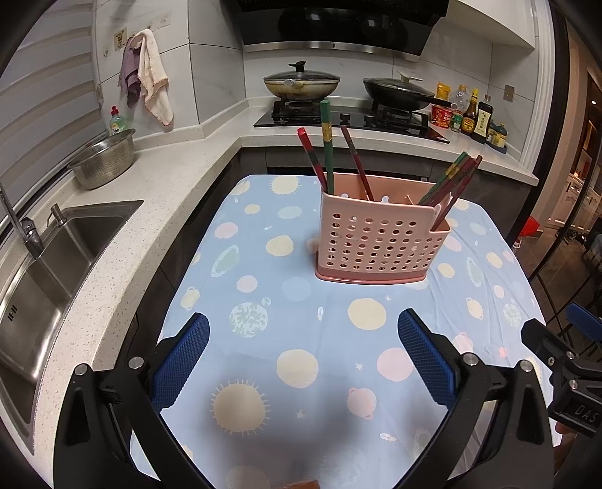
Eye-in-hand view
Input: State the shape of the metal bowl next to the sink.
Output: The metal bowl is round.
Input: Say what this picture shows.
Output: It shows a kitchen with a pink basket of sticks on a blue patterned table, seen past black gripper parts with blue pads.
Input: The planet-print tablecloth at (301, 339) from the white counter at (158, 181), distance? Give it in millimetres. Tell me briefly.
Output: Estimated: 483 mm.
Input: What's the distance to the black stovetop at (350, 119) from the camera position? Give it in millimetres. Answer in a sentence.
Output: The camera is 794 mm from the black stovetop at (350, 119).
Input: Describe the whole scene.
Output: A kitchen has a pale counter running along the left and back, with a metal sink, a black stovetop and two lidded pans. In the middle is a table with a light blue patterned cover, holding a pink perforated basket with several chopstick-like sticks in it. Black gripper parts with blue pads are visible along the bottom and right edges.
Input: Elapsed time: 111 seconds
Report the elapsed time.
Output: The elapsed time is 111 seconds.
